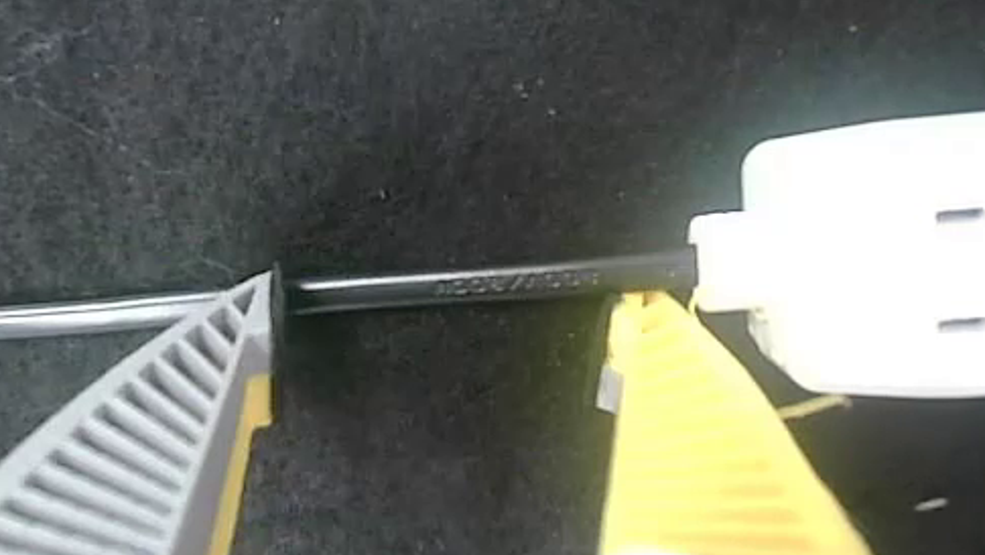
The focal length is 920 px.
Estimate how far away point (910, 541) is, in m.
0.122
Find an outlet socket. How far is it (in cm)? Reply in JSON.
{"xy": [896, 251], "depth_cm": 9.5}
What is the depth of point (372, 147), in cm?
11.9
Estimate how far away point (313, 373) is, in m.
0.125
